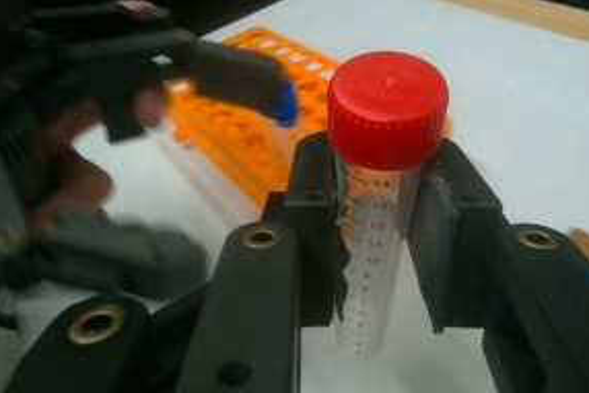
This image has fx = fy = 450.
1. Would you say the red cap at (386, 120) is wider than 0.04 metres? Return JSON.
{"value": false}
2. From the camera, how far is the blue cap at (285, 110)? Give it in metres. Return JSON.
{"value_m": 0.209}
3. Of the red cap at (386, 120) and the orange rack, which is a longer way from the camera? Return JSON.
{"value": "orange rack"}
